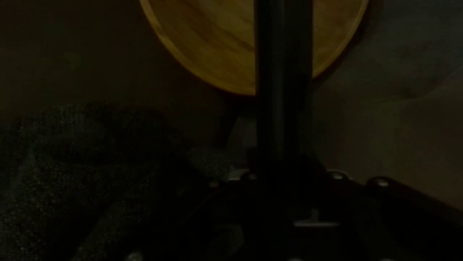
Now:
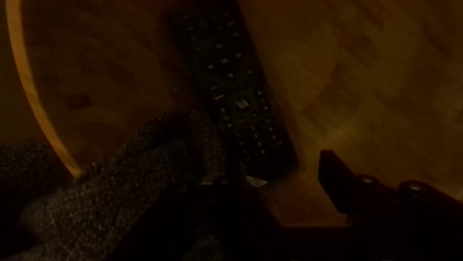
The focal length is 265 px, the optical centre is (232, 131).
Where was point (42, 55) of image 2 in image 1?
out of view
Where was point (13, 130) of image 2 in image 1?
[76, 62]
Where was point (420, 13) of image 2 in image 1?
out of view
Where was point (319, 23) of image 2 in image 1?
out of view
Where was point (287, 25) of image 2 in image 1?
out of view
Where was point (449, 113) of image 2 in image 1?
out of view
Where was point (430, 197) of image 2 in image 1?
on the gripper
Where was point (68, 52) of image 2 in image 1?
out of view
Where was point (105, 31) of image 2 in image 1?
out of view
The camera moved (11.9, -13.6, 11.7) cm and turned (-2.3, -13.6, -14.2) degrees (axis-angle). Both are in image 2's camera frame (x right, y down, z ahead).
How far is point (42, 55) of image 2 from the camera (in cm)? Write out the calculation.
Match in image 1: out of view, so can't triangulate
Depth ≈ 14.2 cm
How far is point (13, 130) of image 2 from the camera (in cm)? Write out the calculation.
Match in image 1: (76, 62)
Lens distortion: small
Without the rotation = (76, 62) rotated by (2.3, 13.6, 14.2) degrees = (170, 32)
Shift in x = 170 − 13 = 157 px
Pixels from centre = 170 − 232 = -62 px
Depth = (focal length × move right − pixels from centre × move ahead) / shift = (265 × 11.9 − (-62) × 11.7) / 157 = (3153.5 − (-725.4)) / 157 = 3878.9 / 157 = 24.7 cm
